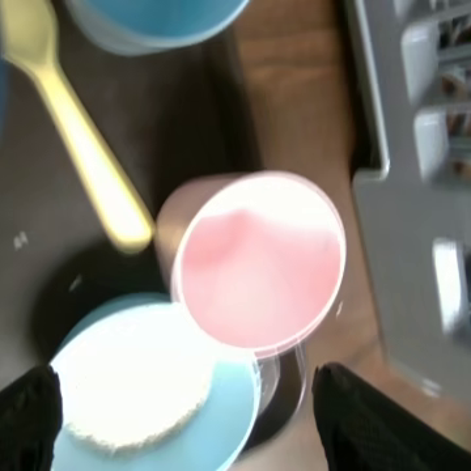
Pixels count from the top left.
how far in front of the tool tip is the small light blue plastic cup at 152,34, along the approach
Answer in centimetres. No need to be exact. 10 centimetres.
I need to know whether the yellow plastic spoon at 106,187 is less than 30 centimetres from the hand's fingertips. Yes.
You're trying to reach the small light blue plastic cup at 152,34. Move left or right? Left.
